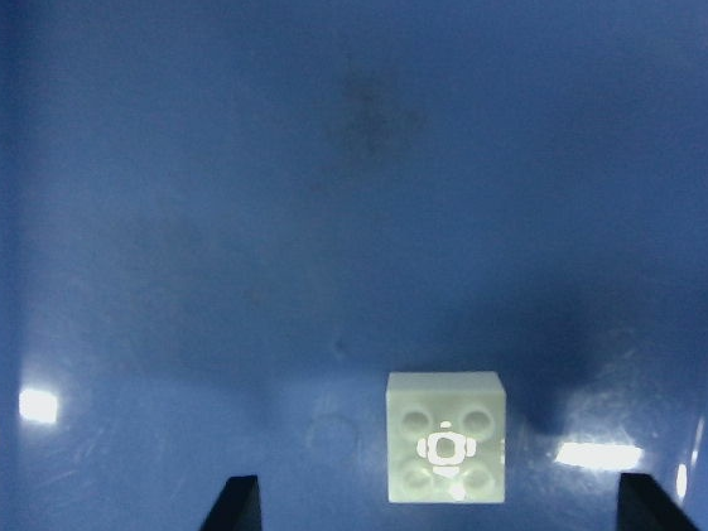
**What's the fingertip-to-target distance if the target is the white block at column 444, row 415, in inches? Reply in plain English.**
The gap is 0.8in.

